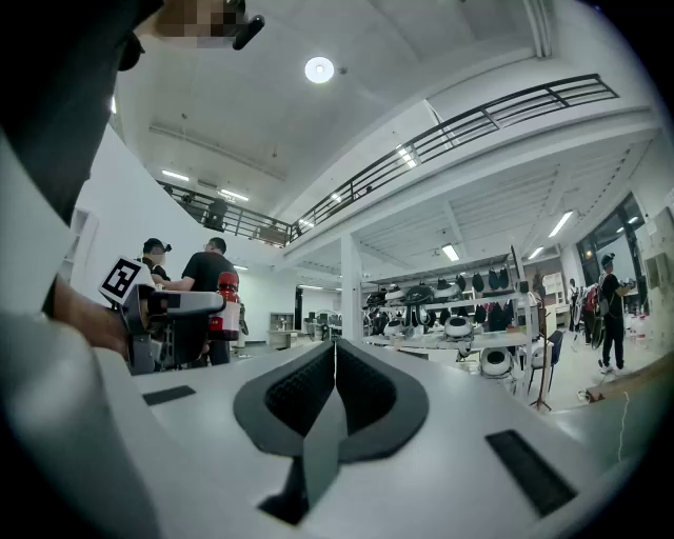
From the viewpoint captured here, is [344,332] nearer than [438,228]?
Yes

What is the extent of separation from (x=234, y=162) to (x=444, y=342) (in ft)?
22.00

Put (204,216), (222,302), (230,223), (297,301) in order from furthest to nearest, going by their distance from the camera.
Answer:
(297,301) → (230,223) → (204,216) → (222,302)

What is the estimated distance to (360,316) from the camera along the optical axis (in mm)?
2194

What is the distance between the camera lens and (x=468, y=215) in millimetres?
2194

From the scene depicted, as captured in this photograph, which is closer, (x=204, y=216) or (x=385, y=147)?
(x=204, y=216)

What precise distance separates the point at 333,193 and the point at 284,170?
2.47 m

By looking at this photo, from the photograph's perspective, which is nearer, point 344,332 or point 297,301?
point 344,332

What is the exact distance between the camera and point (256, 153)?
3.88 metres

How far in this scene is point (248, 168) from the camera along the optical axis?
14.663 feet

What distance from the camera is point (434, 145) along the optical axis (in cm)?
179.0

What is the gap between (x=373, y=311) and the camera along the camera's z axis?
6.489 ft

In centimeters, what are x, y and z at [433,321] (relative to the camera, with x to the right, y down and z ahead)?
(128.2, 74.7, 189.6)

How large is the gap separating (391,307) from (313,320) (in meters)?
4.35

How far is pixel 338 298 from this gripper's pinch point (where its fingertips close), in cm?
624.1

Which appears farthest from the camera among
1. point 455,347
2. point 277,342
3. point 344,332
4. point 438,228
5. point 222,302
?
point 277,342

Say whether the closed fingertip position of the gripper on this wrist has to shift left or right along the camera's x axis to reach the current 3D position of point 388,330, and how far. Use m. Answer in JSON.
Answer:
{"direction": "right", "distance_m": 0.646}

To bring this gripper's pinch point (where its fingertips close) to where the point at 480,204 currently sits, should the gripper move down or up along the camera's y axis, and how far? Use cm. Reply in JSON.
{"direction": "up", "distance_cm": 99.6}

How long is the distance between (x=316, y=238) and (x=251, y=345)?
3841 millimetres

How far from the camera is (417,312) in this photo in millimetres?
1564

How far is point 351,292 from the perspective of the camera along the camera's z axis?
88.27 inches

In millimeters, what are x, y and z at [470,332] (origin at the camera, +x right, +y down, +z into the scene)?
(1311, 656, 1247)

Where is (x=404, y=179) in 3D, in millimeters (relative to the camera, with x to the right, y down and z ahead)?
(834, -1075, 1759)

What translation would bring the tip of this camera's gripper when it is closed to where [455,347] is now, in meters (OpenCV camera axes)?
(1.149, 0.743, 1.137)

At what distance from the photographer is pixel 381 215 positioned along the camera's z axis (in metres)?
2.09

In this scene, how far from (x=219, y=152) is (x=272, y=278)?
446.8cm

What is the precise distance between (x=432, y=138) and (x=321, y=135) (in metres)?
2.73
